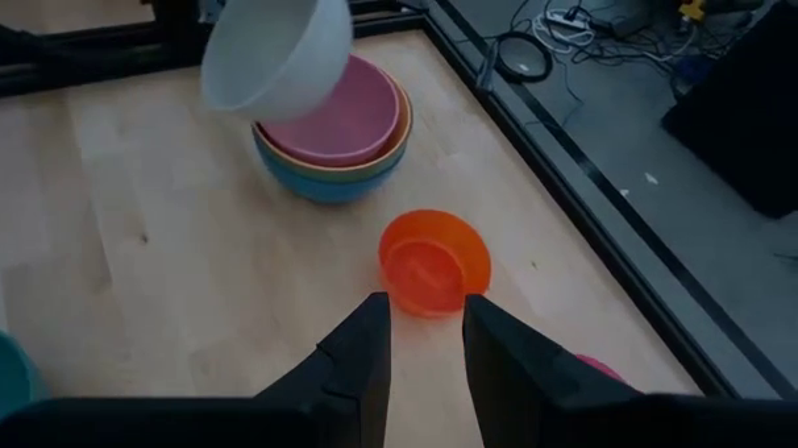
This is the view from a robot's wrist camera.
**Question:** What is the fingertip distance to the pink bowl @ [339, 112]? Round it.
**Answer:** That's about 0.39 meters.

